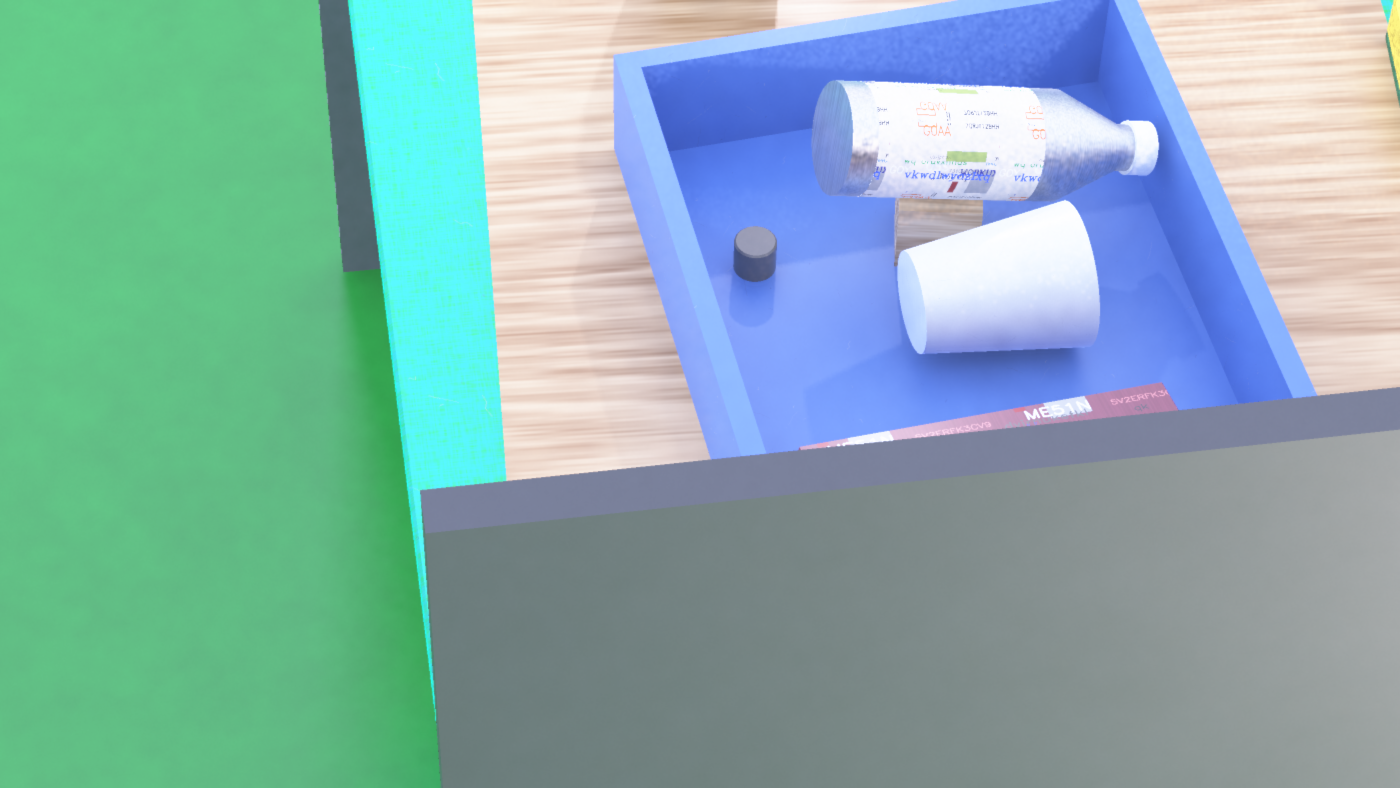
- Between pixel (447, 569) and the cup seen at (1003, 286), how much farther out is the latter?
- Something like 0.59 m.
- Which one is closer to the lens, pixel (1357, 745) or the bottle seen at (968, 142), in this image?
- That would be pixel (1357, 745).
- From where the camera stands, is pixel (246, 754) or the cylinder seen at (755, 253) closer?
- It looks like the cylinder seen at (755, 253) is nearer.
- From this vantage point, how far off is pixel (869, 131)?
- It's about 1.89 m away.
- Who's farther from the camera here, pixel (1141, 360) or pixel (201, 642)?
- pixel (201, 642)
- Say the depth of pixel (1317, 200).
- Somewhere near 2.03 m.
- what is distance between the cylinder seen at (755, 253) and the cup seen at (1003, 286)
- roughly 0.15 m
